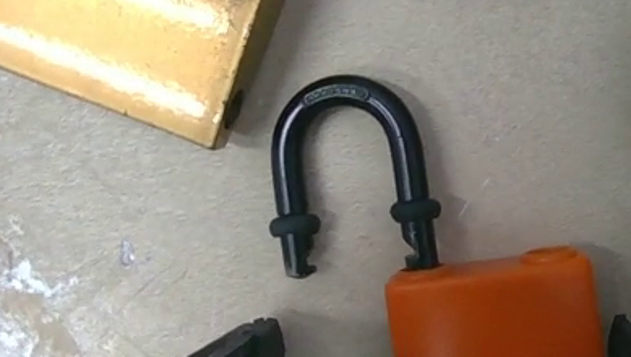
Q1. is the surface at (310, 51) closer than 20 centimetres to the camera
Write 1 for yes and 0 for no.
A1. 1

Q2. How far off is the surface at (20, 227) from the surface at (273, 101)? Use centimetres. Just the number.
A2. 6

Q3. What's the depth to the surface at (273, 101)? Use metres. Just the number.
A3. 0.16

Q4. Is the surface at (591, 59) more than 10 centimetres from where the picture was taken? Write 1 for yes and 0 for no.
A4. 1

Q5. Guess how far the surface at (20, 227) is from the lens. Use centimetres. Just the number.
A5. 17

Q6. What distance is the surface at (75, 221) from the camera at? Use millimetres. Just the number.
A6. 165

